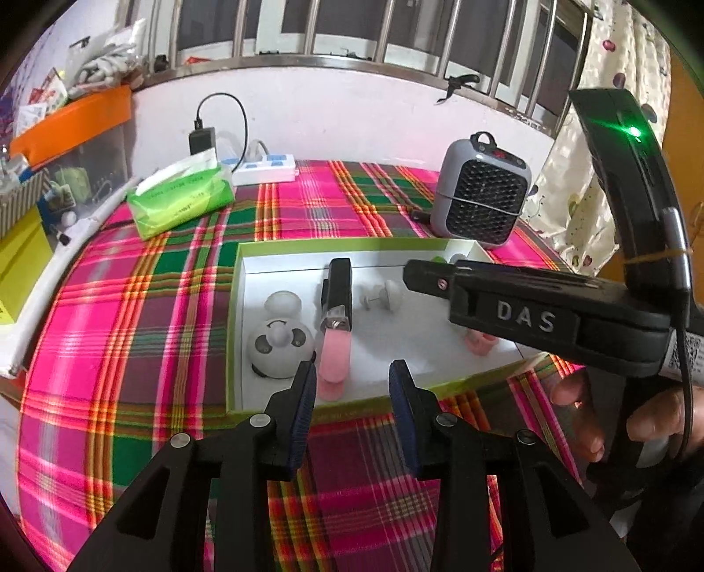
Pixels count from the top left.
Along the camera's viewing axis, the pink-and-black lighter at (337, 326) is one hundred eighty-six millimetres out.
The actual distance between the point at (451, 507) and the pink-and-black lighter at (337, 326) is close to one hundred forty-eight millimetres.
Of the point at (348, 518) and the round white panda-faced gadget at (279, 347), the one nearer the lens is the point at (348, 518).
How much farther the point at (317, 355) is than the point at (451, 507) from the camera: one hundred thirty-eight millimetres.
